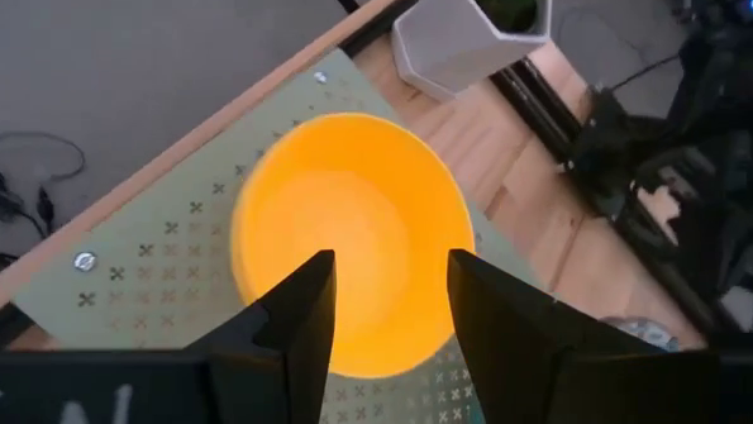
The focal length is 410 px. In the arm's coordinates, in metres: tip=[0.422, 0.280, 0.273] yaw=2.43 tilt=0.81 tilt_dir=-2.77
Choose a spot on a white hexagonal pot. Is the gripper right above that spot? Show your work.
White hexagonal pot: at (453, 48)
Where the gripper would land: (271, 310)
Gap right in the picture: about 0.189 m
Gap up in the picture: about 0.279 m
Picture right, in the arm's axes = (cos(yaw), sin(yaw)) = (cos(2.43), sin(2.43)) = (-0.757, 0.653)
Picture up, in the arm's axes = (-sin(yaw), cos(yaw)) = (-0.653, -0.757)
Move = gap right * picture right + gap up * picture up = 0.189 * (-0.757, 0.653) + 0.279 * (-0.653, -0.757) = (-0.325, -0.088) m
New position = tip + move = (0.422, 0.280) + (-0.325, -0.088) = (0.097, 0.192) m
Distance to move = sqrt((-0.325)^2 + (-0.088)^2) = 0.337 m
Lined up (within 0.02 m)? 0.337 >= 0.02, so no
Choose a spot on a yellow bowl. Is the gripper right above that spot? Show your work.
Yellow bowl: at (349, 190)
Where the gripper would land: (271, 310)
Gap right in the picture: about 0.035 m
Gap up in the picture: about 0.068 m
Picture right, in the arm's axes = (cos(yaw), sin(yaw)) = (cos(2.43), sin(2.43)) = (-0.757, 0.653)
Picture up, in the arm's axes = (-sin(yaw), cos(yaw)) = (-0.653, -0.757)
Move = gap right * picture right + gap up * picture up = 0.035 * (-0.757, 0.653) + 0.068 * (-0.653, -0.757) = (-0.071, -0.029) m
New position = tip + move = (0.422, 0.280) + (-0.071, -0.029) = (0.351, 0.251) m
Distance to move = sqrt((-0.071)^2 + (-0.029)^2) = 0.077 m
Lined up (within 0.02 m)? 0.077 >= 0.02, so no
